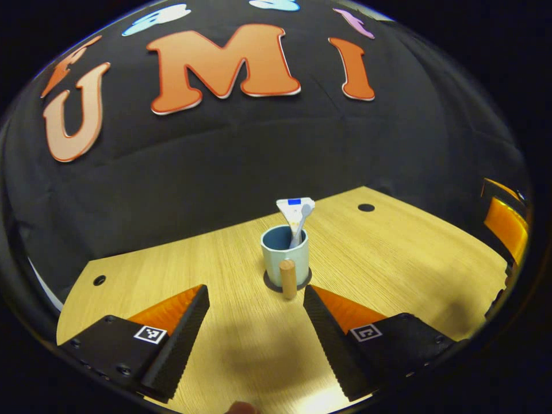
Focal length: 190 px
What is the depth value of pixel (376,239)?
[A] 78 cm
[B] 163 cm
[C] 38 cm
C
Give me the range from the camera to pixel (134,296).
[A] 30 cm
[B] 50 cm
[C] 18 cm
A
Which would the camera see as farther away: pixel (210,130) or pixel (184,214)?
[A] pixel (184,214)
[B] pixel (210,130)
A
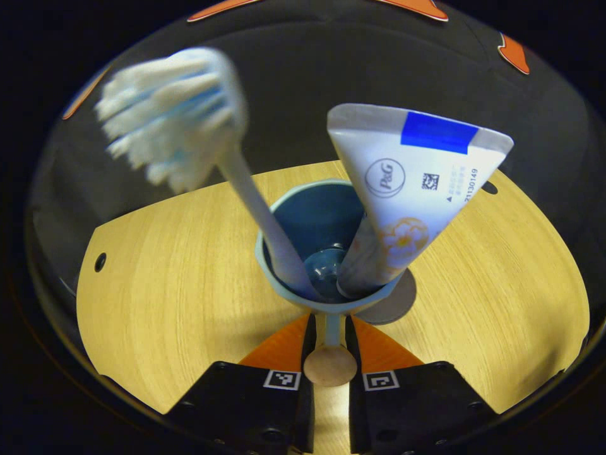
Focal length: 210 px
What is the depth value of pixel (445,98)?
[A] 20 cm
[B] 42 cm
A
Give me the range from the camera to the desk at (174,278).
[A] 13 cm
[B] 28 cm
B
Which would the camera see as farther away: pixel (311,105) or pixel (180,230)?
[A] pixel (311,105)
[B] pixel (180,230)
B
